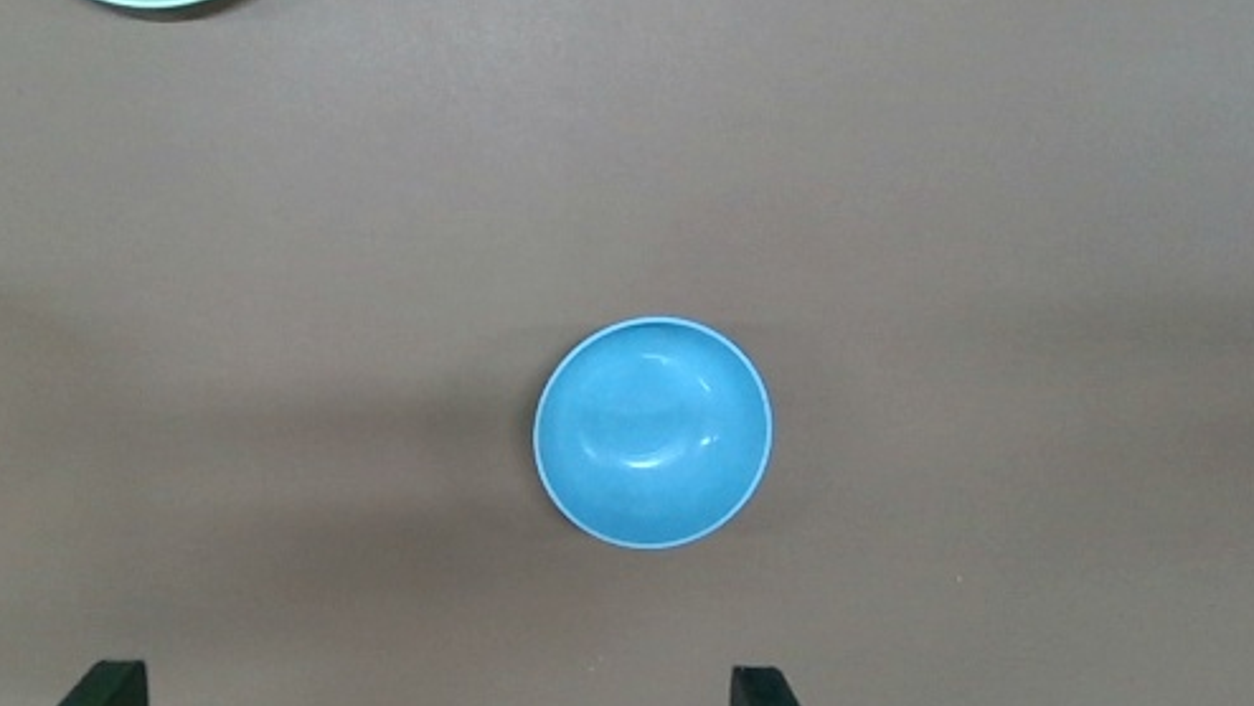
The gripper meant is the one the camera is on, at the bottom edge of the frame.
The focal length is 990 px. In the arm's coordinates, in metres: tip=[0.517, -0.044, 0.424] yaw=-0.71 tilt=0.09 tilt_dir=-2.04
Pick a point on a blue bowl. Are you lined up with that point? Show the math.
Blue bowl: at (653, 438)
Where the gripper would land: (472, 292)
Gap right in the picture ≈ 0.107 m
Gap up in the picture ≈ -0.090 m
Picture right, in the arm's axes = (cos(yaw), sin(yaw)) = (cos(-0.71), sin(-0.71)) = (0.758, -0.652)
Picture up, in the arm's axes = (-sin(yaw), cos(yaw)) = (0.652, 0.758)
Move = gap right * picture right + gap up * picture up = 0.107 * (0.758, -0.652) + (-0.090) * (0.652, 0.758) = (0.022, -0.138) m
New position = tip + move = (0.517, -0.044) + (0.022, -0.138) = (0.539, -0.182) m
Distance to move = sqrt(0.022^2 + (-0.138)^2) = 0.140 m
Lined up (within 0.02 m)? 0.140 >= 0.02, so no
